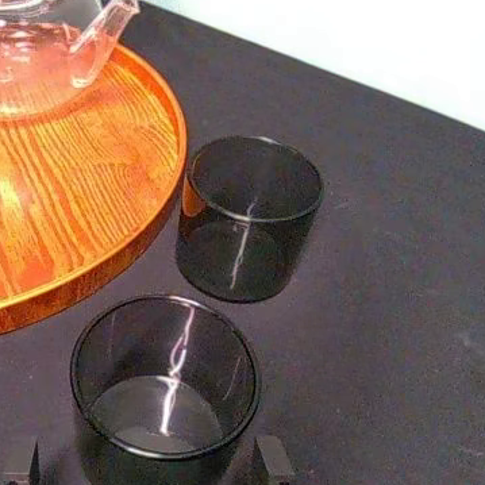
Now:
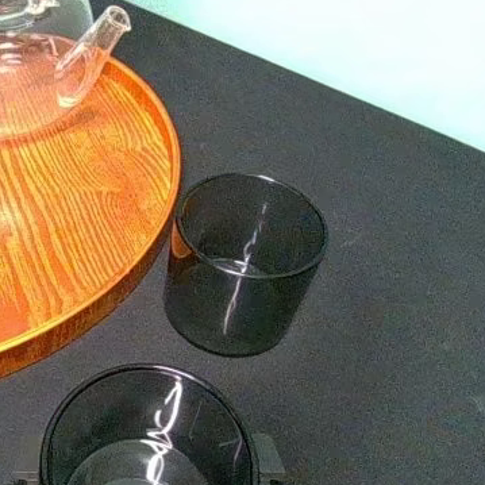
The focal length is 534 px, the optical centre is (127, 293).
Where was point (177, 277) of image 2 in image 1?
[188, 235]
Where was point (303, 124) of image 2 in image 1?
[298, 103]
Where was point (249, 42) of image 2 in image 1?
[245, 30]
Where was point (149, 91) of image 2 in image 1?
[154, 73]
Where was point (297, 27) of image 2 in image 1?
[291, 14]
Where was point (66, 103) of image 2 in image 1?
[79, 84]
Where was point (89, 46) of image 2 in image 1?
[100, 30]
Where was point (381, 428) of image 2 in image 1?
[376, 360]
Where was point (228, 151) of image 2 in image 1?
[230, 127]
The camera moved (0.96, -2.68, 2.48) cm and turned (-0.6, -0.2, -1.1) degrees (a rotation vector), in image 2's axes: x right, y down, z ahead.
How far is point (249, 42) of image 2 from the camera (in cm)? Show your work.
Same point in image 1: (245, 30)
Lens distortion: small
With the camera's turn undone = (245, 30) rotated by (0.6, 0.2, 1.1) degrees = (253, 25)
Disparity in y = 25 - 42 = -17 px
Pixels from centre = 25 - 293 = -268 px
Depth = (focal length · move down - pixels from centre · move ahead) / disparity = (534 · (-2.68) - (-268) · 2.48) / (-17) = (-1431.12 - (-664.64)) / (-17) = -766.48 / (-17) = 45.1 cm
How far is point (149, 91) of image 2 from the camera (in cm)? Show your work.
Same point in image 1: (154, 73)
Lens distortion: small
With the camera's turn undone = (154, 73) rotated by (0.6, 0.2, 1.1) degrees = (160, 67)
Disparity in y = 67 - 91 = -24 px
Pixels from centre = 67 - 293 = -226 px
Depth = (focal length · move down - pixels from centre · move ahead) / disparity = (534 · (-2.68) - (-226) · 2.48) / (-24) = (-1431.12 - (-560.48)) / (-24) = -870.64 / (-24) = 36.3 cm
